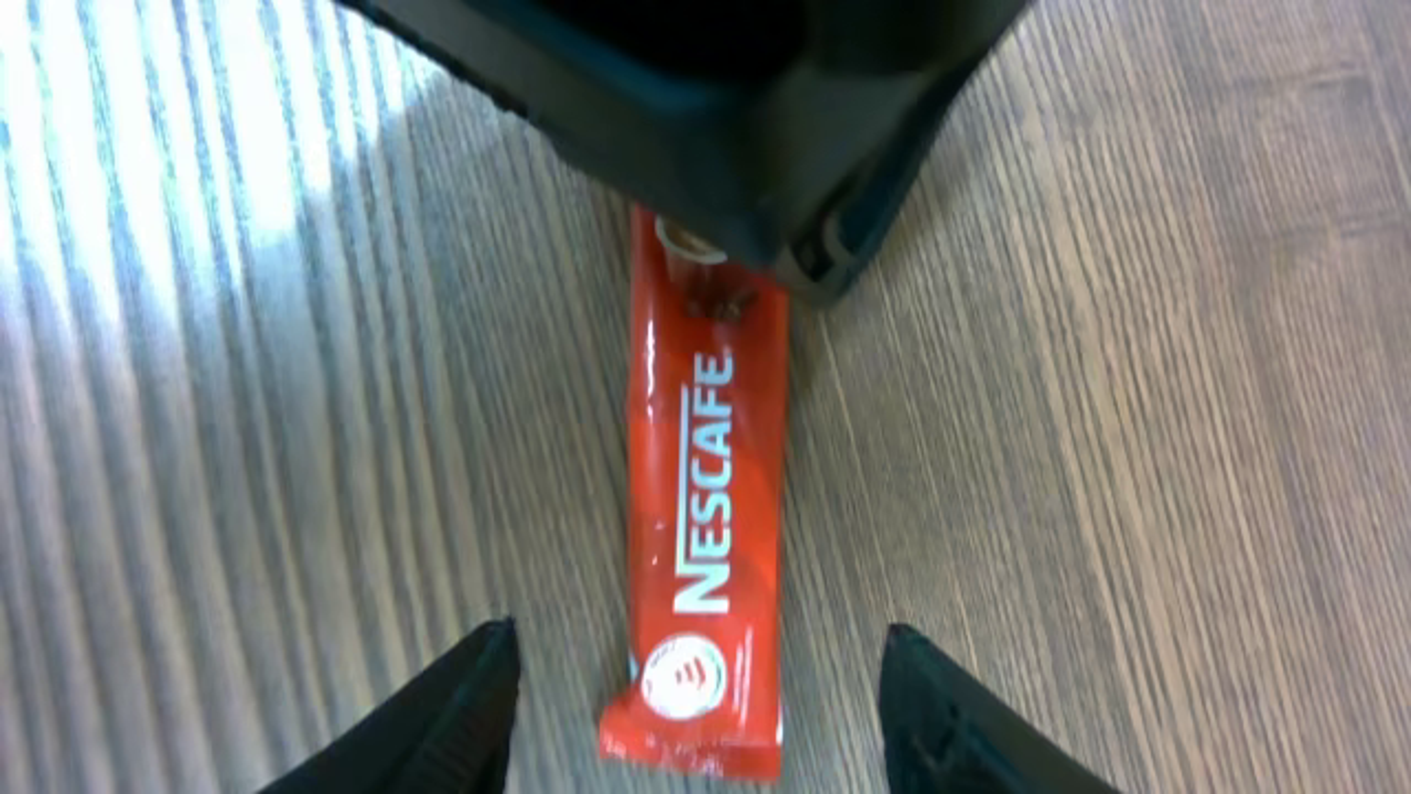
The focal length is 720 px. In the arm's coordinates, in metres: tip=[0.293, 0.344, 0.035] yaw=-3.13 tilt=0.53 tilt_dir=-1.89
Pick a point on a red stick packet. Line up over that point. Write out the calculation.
Red stick packet: pixel (693, 720)
Spot straight below the gripper: (662, 600)
Offset right in the picture ≈ 0.007 m
Offset up in the picture ≈ -0.021 m
Picture right, in the arm's axes = (cos(yaw), sin(yaw)) = (cos(-3.13), sin(-3.13)) = (-1.000, -0.012)
Picture up, in the arm's axes = (-sin(yaw), cos(yaw)) = (0.012, -1.000)
Move = offset right × picture right + offset up × picture up = 0.007 × (-1.000, -0.012) + (-0.021) × (0.012, -1.000) = (-0.007, 0.021) m
New position = tip + move = (0.293, 0.344) + (-0.007, 0.021) = (0.286, 0.365) m
Length of the move = √((-0.007)² + 0.021²) = 0.022 m
Lined up before moving (within 0.02 m)? 0.022 ≥ 0.02, so no
